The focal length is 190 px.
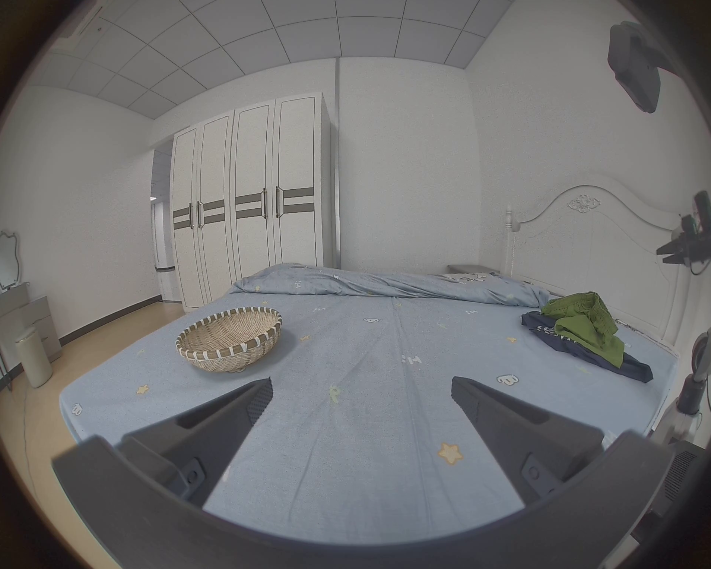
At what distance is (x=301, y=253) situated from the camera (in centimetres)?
144.6

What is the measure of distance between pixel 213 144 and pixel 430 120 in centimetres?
212.5

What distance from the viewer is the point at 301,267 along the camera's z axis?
50.81 inches

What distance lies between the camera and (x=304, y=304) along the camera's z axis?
0.815m

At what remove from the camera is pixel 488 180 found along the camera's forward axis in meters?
1.554

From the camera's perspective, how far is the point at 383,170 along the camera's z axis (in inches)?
68.53

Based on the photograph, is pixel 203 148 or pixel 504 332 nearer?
pixel 504 332

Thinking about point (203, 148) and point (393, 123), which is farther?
point (393, 123)

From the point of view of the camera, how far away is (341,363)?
421mm

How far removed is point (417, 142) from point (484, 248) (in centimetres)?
129.3

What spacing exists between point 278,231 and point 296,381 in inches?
51.37

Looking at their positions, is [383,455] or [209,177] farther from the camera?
[209,177]

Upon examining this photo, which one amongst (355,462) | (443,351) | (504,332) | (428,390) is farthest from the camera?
(504,332)

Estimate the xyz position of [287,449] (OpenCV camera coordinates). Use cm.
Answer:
(-9.7, 23.4, 21.3)

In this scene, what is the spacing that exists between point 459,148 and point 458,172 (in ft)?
0.896

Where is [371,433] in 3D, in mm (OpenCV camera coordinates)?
(24, 224, 245)

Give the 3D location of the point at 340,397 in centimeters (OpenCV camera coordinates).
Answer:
(-2.7, 20.5, 31.9)

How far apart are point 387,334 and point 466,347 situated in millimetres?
228

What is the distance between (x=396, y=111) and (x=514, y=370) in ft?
7.686

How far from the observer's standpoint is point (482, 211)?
1747mm

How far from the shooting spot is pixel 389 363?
1.372 feet

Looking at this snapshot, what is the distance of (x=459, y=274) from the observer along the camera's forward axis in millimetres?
1327

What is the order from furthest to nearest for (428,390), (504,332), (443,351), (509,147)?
(509,147) → (504,332) → (443,351) → (428,390)
